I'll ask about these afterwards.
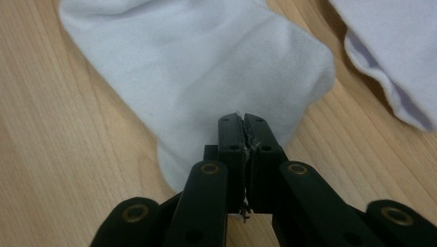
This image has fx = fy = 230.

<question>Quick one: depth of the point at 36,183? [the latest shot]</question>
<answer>Approx. 101 millimeters.</answer>
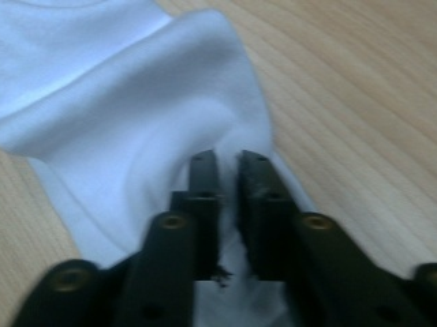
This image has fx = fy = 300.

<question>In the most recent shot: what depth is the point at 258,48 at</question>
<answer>Approx. 134 millimeters.</answer>
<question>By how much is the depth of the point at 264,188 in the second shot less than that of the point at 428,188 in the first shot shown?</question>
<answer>44 millimeters.</answer>
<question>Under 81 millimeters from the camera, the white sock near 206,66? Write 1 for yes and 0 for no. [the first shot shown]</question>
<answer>0</answer>
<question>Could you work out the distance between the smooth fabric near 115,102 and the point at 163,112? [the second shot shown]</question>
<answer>Approx. 17 millimeters.</answer>
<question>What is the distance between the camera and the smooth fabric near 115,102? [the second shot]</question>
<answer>Approx. 102 millimeters.</answer>
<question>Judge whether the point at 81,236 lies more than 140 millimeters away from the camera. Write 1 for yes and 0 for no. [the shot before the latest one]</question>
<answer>0</answer>
